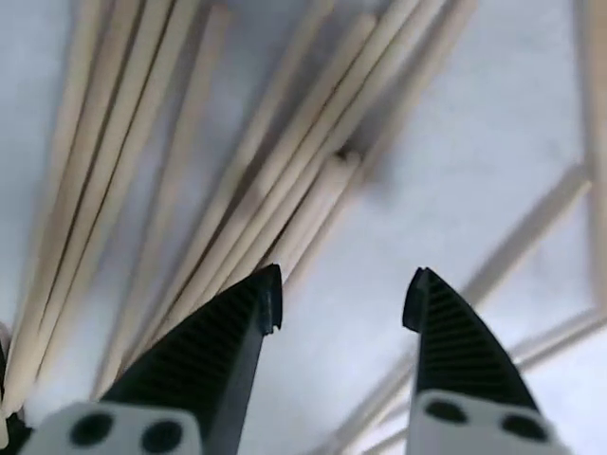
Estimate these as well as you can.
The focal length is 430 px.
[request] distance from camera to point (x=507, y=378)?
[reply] 8.6 centimeters.
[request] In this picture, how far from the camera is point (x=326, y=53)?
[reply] 11.8 centimeters.
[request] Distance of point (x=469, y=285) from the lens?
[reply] 15.6 centimeters.
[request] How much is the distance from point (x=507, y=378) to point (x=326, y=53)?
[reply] 9.1 centimeters.
